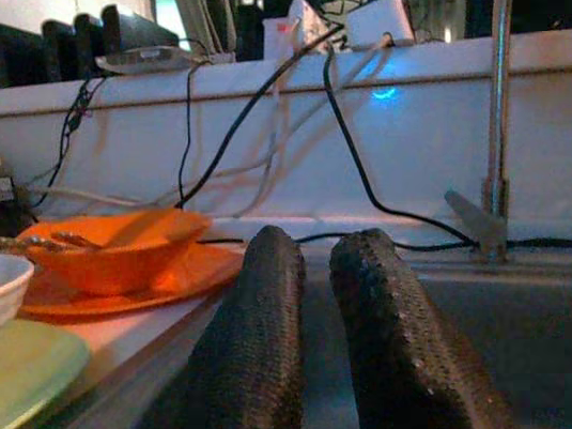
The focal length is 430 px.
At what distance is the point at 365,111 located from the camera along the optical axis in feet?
1.749

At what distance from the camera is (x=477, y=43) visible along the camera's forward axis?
1.518 feet

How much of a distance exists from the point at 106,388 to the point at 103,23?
0.595 m

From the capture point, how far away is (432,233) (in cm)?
51.8

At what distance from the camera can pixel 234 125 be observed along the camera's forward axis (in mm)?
498

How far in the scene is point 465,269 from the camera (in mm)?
462

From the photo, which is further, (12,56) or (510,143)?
(12,56)

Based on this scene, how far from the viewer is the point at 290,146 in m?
0.573

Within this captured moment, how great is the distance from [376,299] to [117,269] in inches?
14.07

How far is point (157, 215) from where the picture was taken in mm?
534

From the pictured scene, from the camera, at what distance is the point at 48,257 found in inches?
14.18

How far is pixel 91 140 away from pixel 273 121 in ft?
0.987

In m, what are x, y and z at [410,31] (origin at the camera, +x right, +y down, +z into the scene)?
(0.137, -0.202, 0.470)

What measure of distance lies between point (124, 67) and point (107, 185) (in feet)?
0.617

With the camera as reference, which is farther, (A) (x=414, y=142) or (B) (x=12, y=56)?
(B) (x=12, y=56)

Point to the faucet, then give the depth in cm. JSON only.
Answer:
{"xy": [497, 91], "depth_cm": 43.6}

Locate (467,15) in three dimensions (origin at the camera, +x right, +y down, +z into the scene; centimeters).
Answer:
(24.2, -26.5, 56.4)
